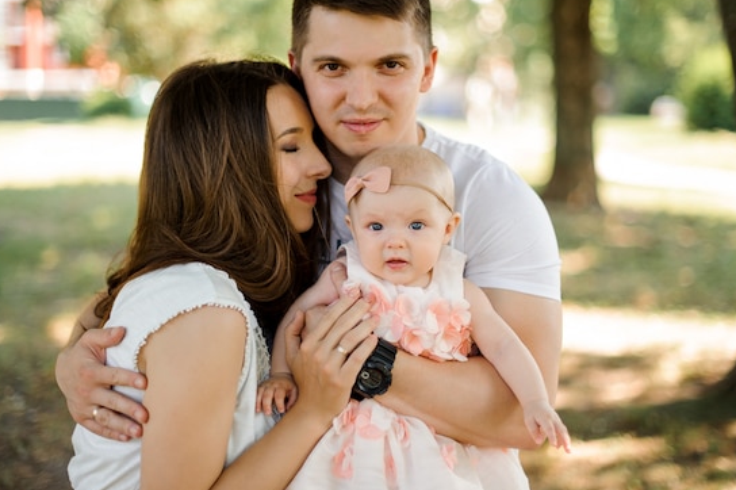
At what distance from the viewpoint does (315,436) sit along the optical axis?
252 centimetres

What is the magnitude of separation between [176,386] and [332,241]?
0.96 m

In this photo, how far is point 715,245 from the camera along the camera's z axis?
11604 millimetres

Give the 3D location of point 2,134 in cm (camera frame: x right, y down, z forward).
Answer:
(-922, -278, 2337)

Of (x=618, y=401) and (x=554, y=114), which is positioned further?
(x=554, y=114)

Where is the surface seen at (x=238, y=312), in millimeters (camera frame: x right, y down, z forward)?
(-338, 175, 2421)

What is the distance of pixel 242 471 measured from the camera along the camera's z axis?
8.07 feet

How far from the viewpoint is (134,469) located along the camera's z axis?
2.52 m

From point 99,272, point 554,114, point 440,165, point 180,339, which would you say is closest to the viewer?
point 180,339

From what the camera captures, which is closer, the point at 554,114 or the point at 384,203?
the point at 384,203

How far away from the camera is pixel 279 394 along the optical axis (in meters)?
2.60

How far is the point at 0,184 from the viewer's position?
602 inches

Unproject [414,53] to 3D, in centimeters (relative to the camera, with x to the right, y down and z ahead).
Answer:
(16, -64, 307)

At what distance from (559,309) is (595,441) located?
3078mm

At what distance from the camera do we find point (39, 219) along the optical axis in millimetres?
12280

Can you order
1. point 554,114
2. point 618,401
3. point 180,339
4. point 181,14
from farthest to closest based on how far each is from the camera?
point 181,14
point 554,114
point 618,401
point 180,339

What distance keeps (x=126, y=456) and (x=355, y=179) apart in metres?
1.02

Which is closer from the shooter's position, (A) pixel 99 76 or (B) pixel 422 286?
(B) pixel 422 286

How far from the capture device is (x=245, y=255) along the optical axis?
107 inches

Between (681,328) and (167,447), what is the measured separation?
6.63 metres

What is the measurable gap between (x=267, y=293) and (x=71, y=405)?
65 cm

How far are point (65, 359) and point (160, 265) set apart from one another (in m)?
0.48

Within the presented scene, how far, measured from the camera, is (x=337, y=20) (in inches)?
118
